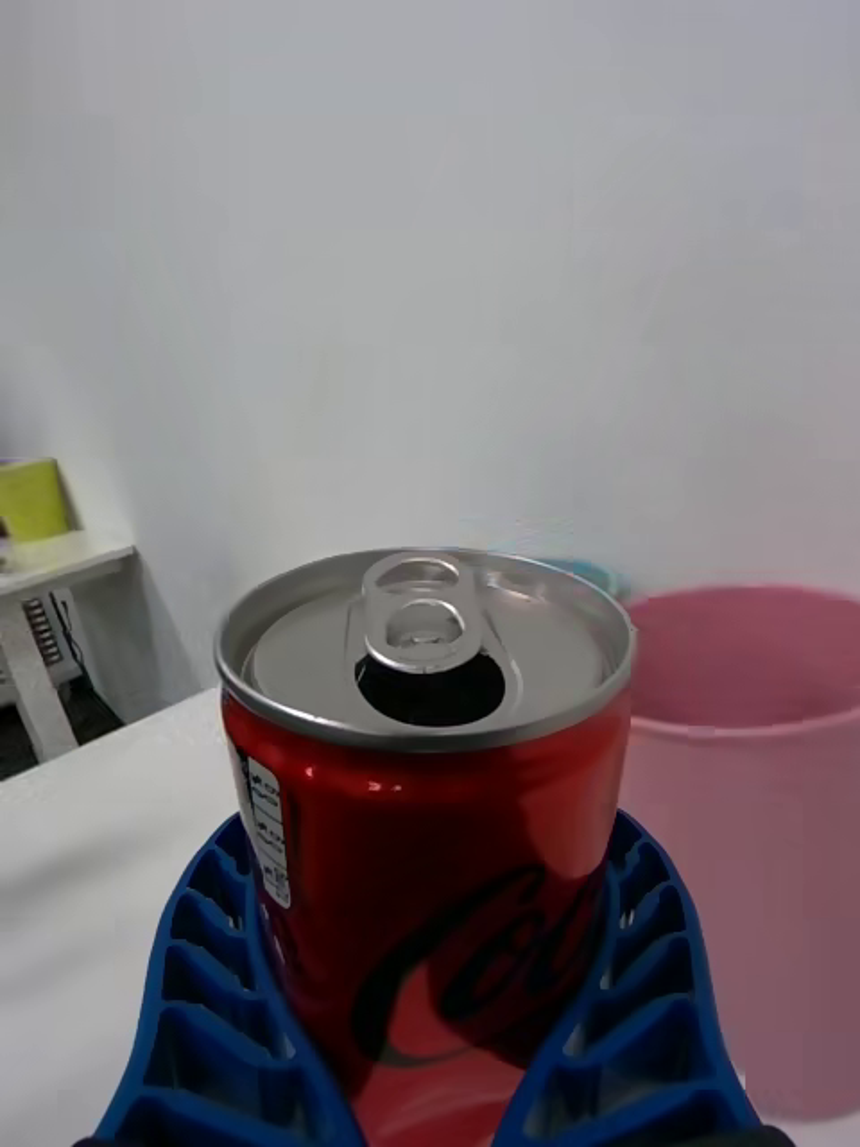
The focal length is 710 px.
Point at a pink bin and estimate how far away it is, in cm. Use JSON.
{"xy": [762, 791], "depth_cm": 28.0}
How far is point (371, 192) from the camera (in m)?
0.576
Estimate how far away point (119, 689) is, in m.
2.563
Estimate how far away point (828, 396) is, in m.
0.354
